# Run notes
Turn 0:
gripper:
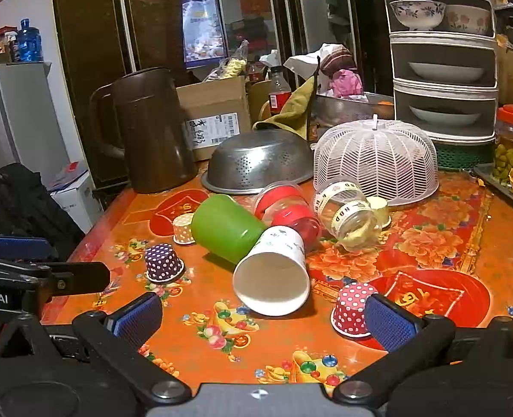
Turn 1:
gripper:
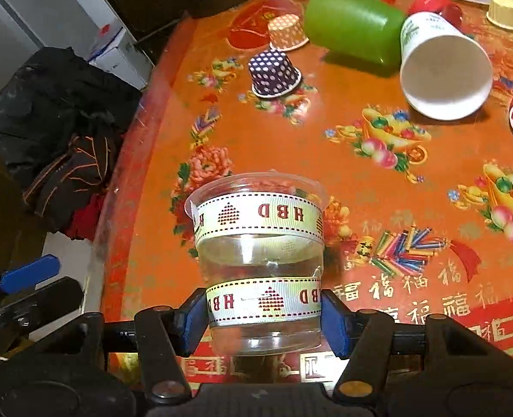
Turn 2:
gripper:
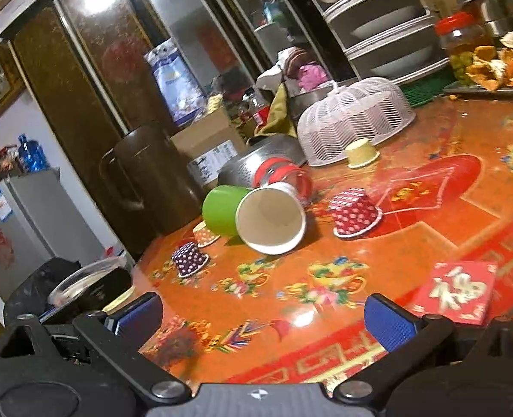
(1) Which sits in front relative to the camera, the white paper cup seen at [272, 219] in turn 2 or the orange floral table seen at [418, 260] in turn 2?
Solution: The orange floral table
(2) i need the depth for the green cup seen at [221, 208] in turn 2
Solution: 0.422 metres
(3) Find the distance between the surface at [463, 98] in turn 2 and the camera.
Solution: 0.462 metres
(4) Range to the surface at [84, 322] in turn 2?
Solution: 0.080 metres
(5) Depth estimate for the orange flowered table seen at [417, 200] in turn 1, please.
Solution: 0.192 metres
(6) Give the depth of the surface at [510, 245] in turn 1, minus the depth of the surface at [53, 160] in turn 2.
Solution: -1.633 metres
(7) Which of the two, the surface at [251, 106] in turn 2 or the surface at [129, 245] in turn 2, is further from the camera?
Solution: The surface at [129, 245] in turn 2
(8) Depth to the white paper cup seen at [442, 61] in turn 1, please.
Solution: 0.177 metres
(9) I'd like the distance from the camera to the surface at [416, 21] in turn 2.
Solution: 0.505 metres
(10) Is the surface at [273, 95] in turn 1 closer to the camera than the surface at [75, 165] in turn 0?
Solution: Yep
